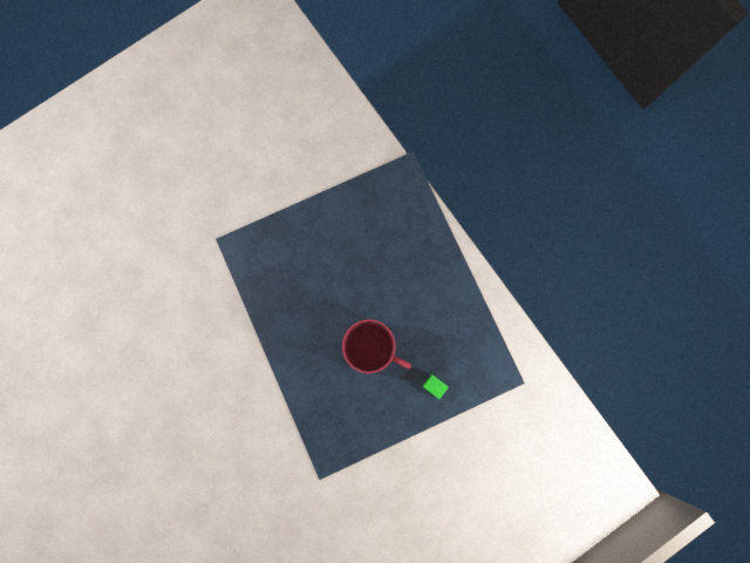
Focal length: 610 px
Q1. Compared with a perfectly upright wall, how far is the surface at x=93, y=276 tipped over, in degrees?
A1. 90

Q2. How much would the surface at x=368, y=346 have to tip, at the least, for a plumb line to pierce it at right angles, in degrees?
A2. 0

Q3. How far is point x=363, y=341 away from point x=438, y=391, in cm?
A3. 16.4

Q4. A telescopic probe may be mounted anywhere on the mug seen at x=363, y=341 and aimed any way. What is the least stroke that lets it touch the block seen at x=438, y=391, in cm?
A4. 4.4

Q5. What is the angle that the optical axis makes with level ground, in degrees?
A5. 83

